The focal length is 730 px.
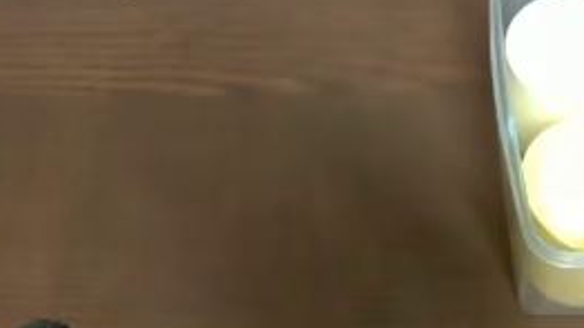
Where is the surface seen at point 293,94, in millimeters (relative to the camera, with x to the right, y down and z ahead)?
(2, -45, 474)

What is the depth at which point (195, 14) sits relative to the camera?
522mm

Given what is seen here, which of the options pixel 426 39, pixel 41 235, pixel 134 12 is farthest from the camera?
pixel 134 12

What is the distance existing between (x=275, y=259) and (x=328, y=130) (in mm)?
90

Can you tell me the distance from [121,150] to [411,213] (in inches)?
7.20

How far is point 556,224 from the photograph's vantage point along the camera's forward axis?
1.066 ft

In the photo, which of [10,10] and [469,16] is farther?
[10,10]

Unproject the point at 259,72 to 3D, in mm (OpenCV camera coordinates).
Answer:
(-20, -61, 486)

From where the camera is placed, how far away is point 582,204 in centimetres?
32.9

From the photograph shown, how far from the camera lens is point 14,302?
0.425 meters

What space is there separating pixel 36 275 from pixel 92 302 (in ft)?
0.125

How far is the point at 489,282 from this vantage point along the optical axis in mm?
390

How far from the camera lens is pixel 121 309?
1.359 ft

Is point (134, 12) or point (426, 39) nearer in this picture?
point (426, 39)

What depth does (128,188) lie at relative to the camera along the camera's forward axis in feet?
1.485

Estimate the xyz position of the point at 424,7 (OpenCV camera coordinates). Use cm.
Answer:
(9.4, -11.0, 49.8)

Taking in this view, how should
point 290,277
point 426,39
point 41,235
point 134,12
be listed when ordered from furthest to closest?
1. point 134,12
2. point 426,39
3. point 41,235
4. point 290,277

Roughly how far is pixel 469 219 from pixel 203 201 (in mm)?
155

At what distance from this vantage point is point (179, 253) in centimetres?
42.6

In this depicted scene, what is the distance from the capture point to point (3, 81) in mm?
510

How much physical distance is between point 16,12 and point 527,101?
374 millimetres

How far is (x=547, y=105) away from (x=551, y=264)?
9.2cm
